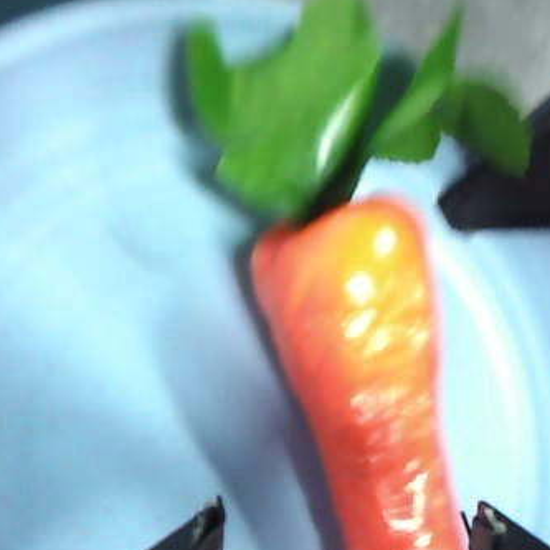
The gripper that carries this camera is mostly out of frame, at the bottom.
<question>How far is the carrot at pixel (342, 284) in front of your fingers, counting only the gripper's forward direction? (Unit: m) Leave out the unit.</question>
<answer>0.067</answer>
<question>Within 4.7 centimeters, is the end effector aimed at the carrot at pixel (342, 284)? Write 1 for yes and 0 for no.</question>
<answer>1</answer>
